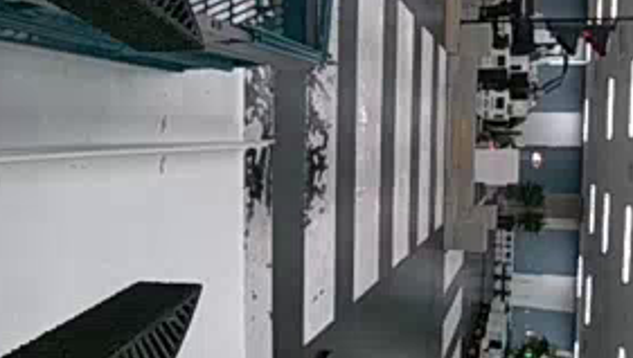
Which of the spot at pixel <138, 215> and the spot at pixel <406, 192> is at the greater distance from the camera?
The spot at pixel <406, 192>.
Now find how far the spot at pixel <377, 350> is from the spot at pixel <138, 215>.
3.64 metres.
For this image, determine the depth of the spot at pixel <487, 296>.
13.12 metres.
